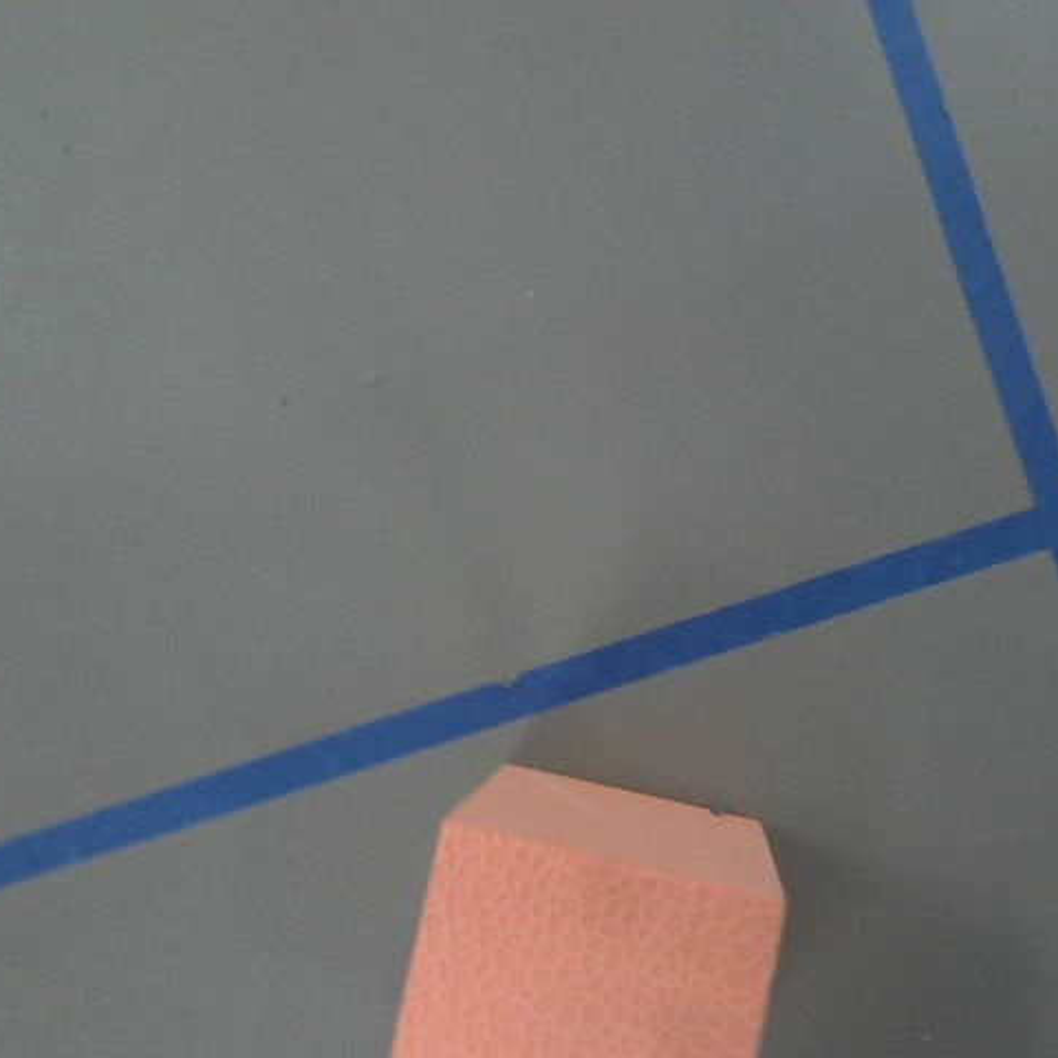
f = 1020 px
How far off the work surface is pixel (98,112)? ~0mm
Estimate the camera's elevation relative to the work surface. ~237mm
